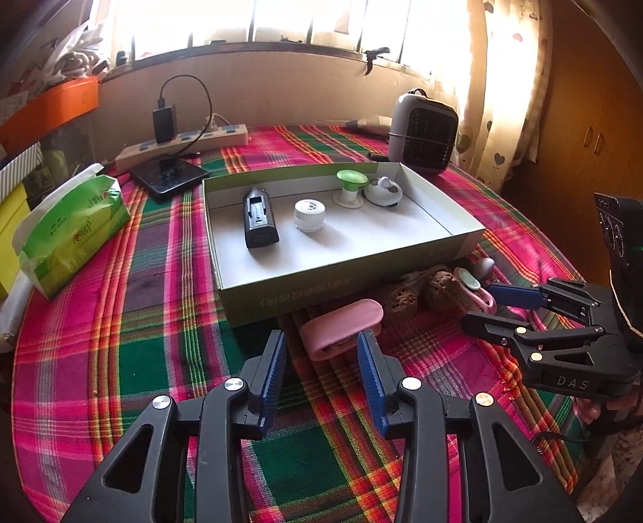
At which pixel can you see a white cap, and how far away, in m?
(308, 215), 0.205 m

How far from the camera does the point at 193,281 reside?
0.544ft

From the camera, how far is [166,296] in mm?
153

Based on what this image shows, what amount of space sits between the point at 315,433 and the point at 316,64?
0.676 metres

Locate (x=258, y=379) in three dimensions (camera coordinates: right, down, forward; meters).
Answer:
(-0.022, 0.038, 0.080)

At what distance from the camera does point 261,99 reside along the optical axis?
0.466 m

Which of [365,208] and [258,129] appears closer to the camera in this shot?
[365,208]

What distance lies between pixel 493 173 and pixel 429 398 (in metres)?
1.045

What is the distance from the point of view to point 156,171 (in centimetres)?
27.2

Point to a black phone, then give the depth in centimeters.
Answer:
(168,174), 26.7 centimeters

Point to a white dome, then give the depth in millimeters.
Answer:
(383, 191), 261 millimeters

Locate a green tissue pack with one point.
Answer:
[72, 233]

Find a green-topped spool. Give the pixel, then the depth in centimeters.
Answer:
(351, 186), 24.4 centimeters

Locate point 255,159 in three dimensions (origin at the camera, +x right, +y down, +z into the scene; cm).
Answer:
(-9.6, -16.6, 32.6)

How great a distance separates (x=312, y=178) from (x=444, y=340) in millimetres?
205

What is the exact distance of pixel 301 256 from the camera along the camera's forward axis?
0.195m

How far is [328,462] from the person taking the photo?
0.097 metres

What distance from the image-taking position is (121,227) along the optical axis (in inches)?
7.71

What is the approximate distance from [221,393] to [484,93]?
70.1 centimetres

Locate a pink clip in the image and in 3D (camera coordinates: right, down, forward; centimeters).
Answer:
(342,328), at (1.1, 2.9, 13.1)

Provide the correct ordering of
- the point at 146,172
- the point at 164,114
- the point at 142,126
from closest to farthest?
the point at 146,172
the point at 164,114
the point at 142,126

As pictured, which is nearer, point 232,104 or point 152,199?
point 152,199

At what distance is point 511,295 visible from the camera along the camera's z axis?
0.164 meters
